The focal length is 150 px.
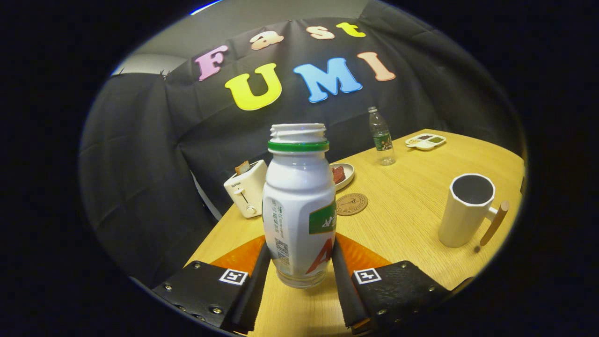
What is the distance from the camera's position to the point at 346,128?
0.772 metres

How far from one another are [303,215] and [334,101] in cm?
81.7

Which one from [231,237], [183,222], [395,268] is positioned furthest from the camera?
[183,222]

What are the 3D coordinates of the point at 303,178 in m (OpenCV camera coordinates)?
(-0.001, 0.003, 0.084)

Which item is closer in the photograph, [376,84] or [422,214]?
[422,214]

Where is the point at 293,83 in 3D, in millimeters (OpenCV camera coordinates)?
(-59, -556, 681)

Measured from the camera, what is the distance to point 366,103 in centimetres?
74.0

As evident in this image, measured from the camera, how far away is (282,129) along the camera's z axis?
0.084 metres

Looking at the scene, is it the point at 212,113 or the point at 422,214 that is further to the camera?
the point at 212,113

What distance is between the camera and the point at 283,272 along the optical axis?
111 mm

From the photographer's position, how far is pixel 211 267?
0.208 feet

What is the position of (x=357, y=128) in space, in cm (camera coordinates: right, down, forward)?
(29.5, -29.4, 77.5)

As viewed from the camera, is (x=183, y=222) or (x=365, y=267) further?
(x=183, y=222)

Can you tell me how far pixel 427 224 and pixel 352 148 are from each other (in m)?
0.675

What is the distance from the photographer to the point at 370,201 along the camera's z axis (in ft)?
1.089

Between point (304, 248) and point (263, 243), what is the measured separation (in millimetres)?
43

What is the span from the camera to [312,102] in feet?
2.372

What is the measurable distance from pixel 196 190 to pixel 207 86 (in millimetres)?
708

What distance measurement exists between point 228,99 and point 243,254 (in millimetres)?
858

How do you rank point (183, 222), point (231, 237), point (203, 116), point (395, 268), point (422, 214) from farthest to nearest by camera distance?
point (203, 116) > point (183, 222) > point (231, 237) > point (422, 214) > point (395, 268)

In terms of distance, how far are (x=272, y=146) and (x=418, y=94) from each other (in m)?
1.238

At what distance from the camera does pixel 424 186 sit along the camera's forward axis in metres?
0.282

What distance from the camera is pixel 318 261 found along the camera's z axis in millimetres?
103
